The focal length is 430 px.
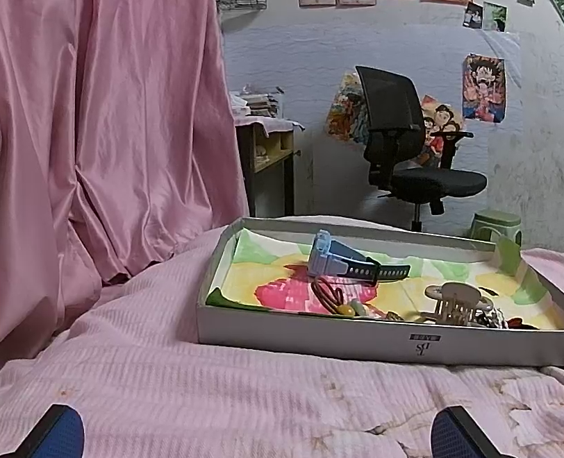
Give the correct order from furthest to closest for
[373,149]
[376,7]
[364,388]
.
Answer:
[376,7] > [373,149] > [364,388]

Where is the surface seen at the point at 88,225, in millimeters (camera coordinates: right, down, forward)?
(-378, -14, 782)

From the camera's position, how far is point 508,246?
490 mm

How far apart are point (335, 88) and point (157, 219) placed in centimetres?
157.6

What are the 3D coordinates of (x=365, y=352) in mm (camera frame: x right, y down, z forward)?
(60, 87, 291)

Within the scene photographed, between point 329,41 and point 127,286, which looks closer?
point 127,286

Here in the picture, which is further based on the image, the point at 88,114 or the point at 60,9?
the point at 88,114

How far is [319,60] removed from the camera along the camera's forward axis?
2.15 metres

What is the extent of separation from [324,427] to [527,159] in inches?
93.36

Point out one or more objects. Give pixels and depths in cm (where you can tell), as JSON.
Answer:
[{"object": "black office chair", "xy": [411, 153]}, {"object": "light-blue watch", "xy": [335, 257], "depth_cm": 41.8}, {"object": "shallow grey tray", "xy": [397, 344], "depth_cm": 28.8}]

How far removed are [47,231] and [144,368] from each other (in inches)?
12.17

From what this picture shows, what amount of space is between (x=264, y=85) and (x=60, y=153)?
1780mm

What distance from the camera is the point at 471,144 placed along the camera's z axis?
212.5 centimetres

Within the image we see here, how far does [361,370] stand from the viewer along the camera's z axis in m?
0.27

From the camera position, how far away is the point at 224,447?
17.3cm

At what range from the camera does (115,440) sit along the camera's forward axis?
0.17 m

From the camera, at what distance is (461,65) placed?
2038mm

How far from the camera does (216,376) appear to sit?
245 mm
